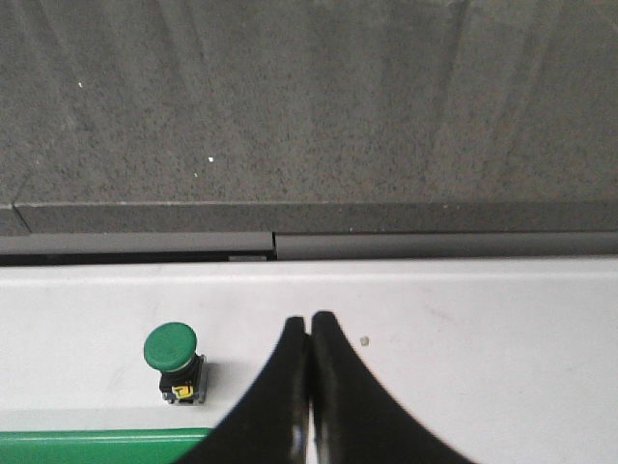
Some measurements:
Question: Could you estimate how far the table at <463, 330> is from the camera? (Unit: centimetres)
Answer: Estimated at 45 centimetres.

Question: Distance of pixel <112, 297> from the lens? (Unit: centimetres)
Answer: Pixel <112, 297> sits about 47 centimetres away.

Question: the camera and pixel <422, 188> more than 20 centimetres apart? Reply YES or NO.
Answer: YES

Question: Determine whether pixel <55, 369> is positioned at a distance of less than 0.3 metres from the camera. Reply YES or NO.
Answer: NO

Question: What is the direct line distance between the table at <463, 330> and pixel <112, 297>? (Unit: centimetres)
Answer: It's about 34 centimetres.

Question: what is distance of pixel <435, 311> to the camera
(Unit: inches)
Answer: Close to 18 inches.

